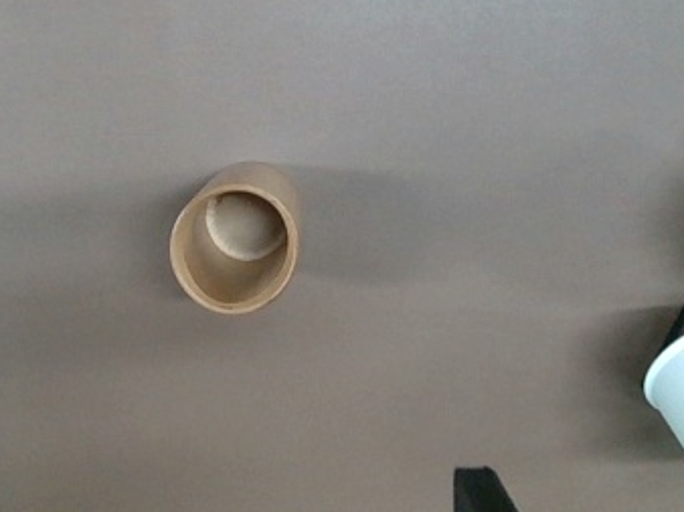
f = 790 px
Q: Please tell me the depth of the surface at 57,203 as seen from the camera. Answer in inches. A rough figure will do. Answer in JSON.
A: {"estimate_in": 23}
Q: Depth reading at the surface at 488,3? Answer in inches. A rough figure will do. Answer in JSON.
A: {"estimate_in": 22}
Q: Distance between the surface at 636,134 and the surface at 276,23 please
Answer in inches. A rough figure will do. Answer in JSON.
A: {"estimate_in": 11}
